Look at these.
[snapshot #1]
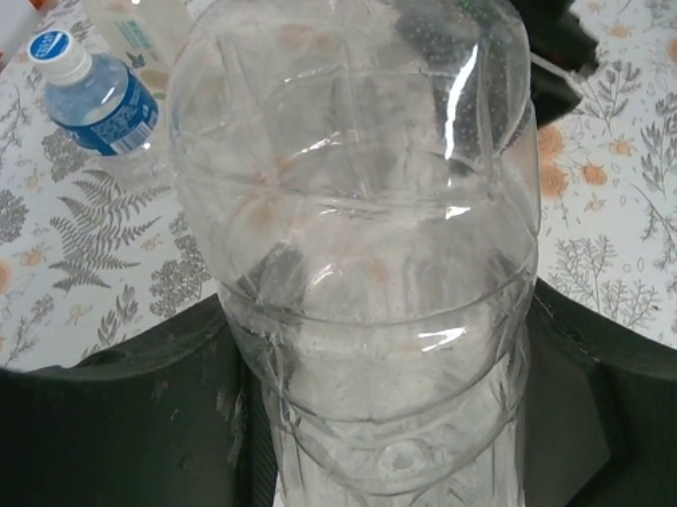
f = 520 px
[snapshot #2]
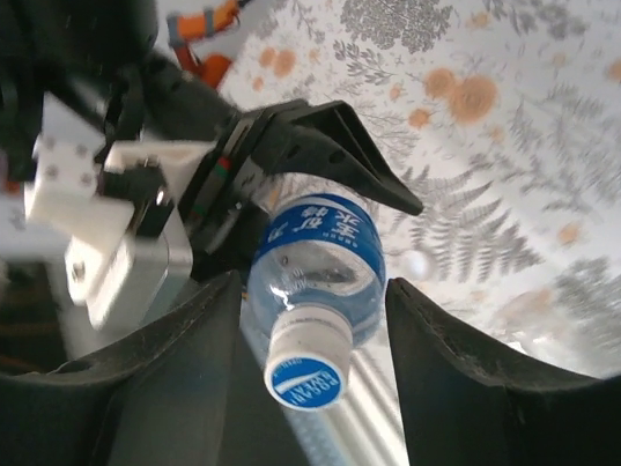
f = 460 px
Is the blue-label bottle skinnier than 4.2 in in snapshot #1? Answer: yes
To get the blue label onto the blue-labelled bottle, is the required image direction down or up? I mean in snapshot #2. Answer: up
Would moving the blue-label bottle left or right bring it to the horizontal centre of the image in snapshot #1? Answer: right
